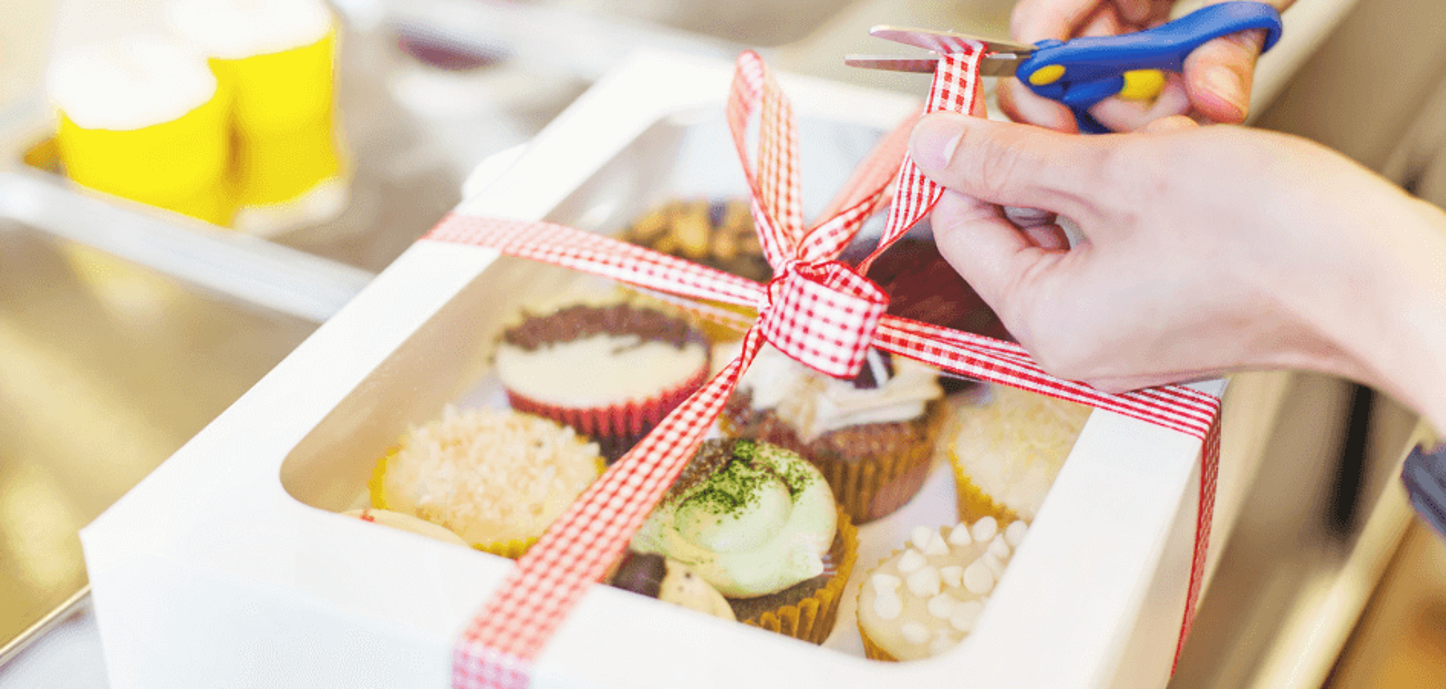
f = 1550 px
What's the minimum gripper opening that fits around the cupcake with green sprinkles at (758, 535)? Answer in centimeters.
5.8 centimetres
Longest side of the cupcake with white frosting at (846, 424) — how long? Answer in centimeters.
6.5 centimetres
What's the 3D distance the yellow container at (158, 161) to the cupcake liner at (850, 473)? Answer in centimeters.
32.7 centimetres
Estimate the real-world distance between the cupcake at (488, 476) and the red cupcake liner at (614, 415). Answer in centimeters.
5.6 centimetres
